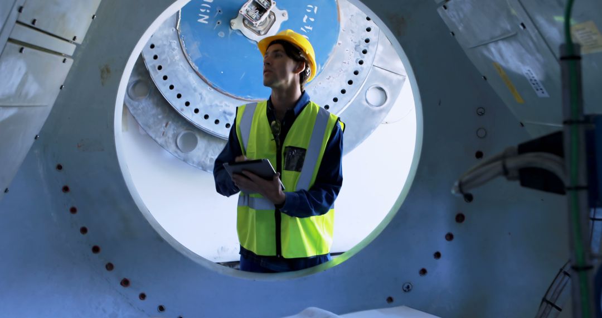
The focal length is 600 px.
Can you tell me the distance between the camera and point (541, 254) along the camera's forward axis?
2102mm

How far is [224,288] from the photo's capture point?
2.19 metres

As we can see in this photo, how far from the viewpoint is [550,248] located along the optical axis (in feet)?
6.84

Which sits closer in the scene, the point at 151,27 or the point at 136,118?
the point at 151,27

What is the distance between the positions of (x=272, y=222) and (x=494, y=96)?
94 centimetres

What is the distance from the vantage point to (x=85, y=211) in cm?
215

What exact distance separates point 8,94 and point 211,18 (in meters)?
1.85

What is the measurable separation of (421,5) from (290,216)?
2.99 feet

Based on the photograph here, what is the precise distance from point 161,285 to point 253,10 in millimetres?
1741

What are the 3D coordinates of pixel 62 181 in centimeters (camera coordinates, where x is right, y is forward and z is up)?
(-85, 213, -8)

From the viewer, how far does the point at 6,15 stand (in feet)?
4.69

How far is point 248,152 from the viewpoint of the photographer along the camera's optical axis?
7.68 feet

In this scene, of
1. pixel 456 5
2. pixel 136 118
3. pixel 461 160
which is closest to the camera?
pixel 456 5

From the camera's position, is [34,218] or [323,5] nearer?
[34,218]

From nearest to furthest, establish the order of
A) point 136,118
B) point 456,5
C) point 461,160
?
point 456,5, point 461,160, point 136,118

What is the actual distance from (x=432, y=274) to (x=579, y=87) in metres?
1.43

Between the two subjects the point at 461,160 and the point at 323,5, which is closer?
the point at 461,160

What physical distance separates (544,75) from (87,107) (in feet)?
4.94

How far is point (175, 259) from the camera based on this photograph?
7.18ft

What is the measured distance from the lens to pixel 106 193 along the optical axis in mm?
2160

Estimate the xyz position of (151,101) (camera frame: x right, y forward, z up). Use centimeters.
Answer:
(-87, 346, 33)

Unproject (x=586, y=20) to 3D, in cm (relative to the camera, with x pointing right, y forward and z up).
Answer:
(61, 127, 29)

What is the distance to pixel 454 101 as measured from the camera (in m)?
2.19
